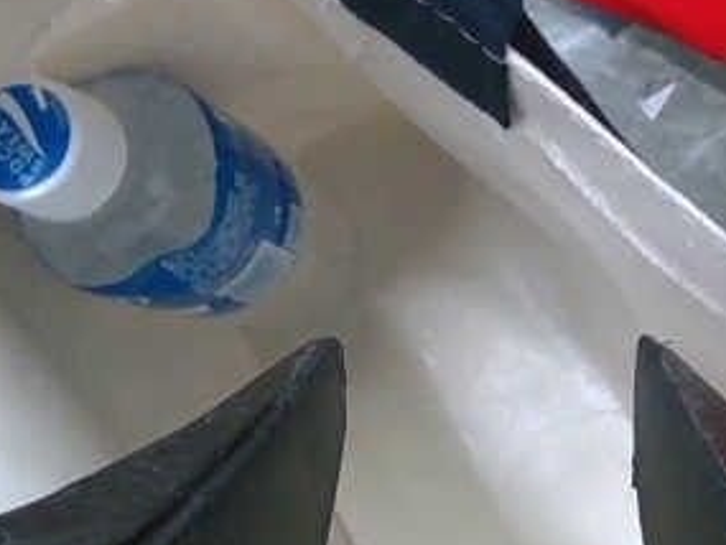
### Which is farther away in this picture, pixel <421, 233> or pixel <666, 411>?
Pixel <421, 233>

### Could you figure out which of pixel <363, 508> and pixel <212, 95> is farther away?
Pixel <363, 508>

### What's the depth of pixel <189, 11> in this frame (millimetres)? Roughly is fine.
Approximately 251mm

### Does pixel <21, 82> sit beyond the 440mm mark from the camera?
Nope

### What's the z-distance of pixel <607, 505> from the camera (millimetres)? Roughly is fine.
Approximately 388mm

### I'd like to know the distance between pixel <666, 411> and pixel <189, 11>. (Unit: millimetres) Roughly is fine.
Approximately 176mm

